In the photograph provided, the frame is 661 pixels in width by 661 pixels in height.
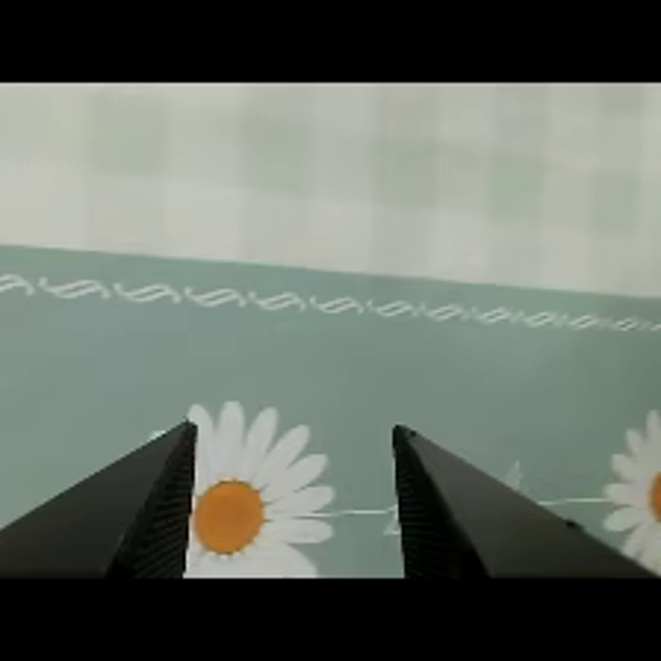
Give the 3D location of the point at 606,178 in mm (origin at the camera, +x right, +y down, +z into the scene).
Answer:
(195, -107, 462)

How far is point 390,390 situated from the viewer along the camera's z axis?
1.333ft

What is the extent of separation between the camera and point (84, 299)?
13.54 inches

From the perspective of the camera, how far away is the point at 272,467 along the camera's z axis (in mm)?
379

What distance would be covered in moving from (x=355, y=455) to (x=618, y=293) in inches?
8.41

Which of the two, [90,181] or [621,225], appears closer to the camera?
[90,181]

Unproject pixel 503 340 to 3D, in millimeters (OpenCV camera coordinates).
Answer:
(120, -1, 434)

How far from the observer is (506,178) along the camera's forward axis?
1.424ft

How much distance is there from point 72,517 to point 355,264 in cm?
32.8

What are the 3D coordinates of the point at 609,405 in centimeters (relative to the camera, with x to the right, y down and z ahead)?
(19.8, 4.2, 46.6)

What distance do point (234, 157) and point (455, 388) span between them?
184 millimetres

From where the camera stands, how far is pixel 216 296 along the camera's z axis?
1.209ft

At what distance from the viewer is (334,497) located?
0.39m

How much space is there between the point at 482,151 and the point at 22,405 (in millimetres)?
296

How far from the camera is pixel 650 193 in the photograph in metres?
0.48

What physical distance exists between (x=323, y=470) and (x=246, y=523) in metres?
0.05

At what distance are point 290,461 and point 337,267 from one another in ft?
0.36

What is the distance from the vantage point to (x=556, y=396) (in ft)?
1.47

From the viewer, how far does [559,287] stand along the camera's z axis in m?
0.45
